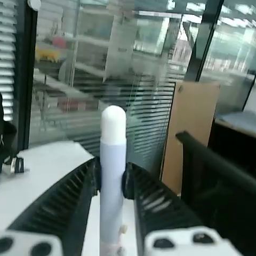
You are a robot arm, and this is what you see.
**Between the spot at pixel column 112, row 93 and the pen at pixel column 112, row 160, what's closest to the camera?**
pen at pixel column 112, row 160

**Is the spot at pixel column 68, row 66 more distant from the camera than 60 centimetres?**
yes

